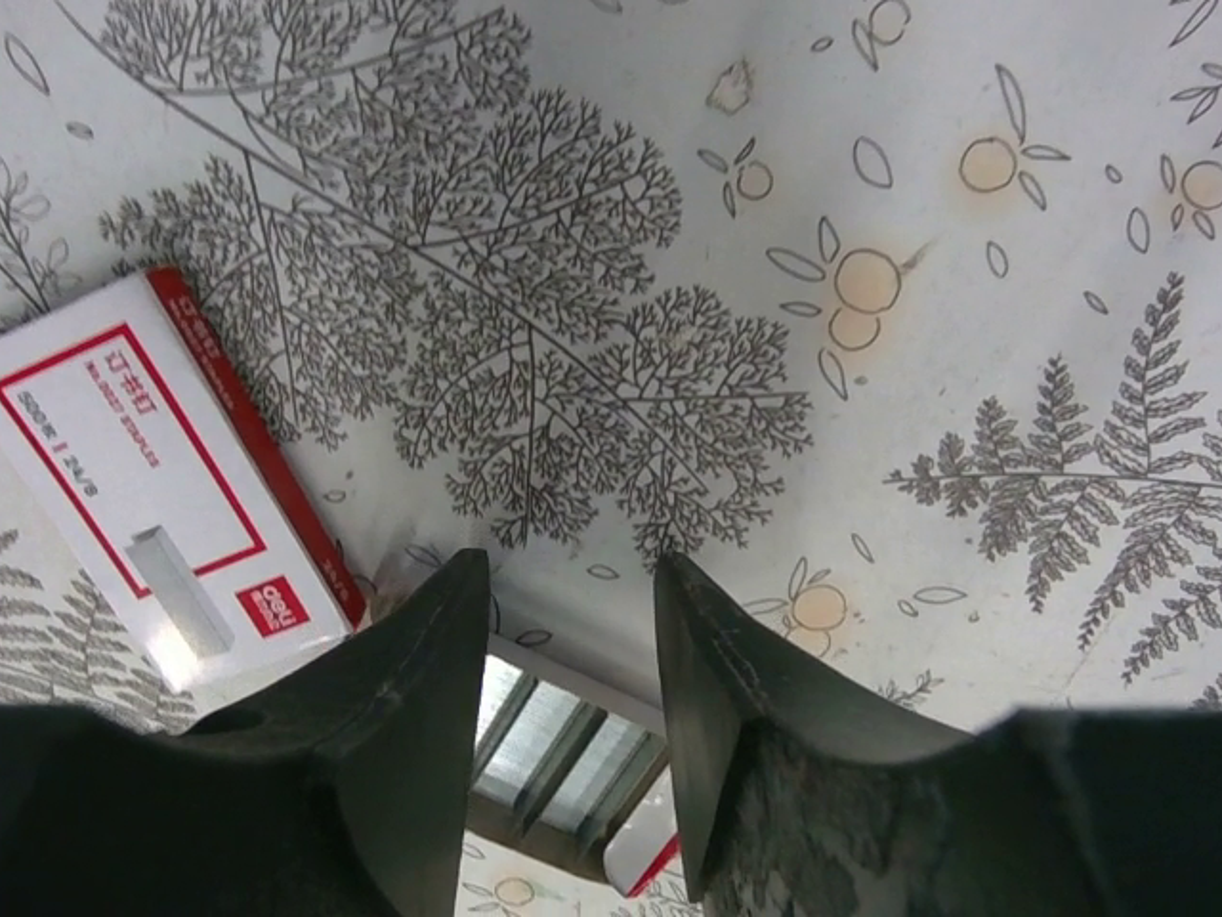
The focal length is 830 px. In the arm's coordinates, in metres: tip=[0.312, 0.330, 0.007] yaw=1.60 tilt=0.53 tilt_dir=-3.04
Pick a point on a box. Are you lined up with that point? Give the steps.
Box: pixel (104, 390)
Going straight down, the gripper lands at: (571, 562)
Offset right in the picture ≈ -0.073 m
Offset up in the picture ≈ 0.036 m
Picture right, in the arm's axes = (cos(yaw), sin(yaw)) = (cos(1.60), sin(1.60)) = (-0.029, 1.000)
Picture up, in the arm's axes = (-sin(yaw), cos(yaw)) = (-1.000, -0.029)
Move = offset right · picture right + offset up · picture up = -0.073 · (-0.029, 1.000) + 0.036 · (-1.000, -0.029) = (-0.034, -0.074) m
Target = tip + move = (0.312, 0.330) + (-0.034, -0.074) = (0.278, 0.256) m
Distance to move = √((-0.034)² + (-0.074)²) = 0.081 m
Lined up (within 0.02 m)? 0.081 ≥ 0.02, so no
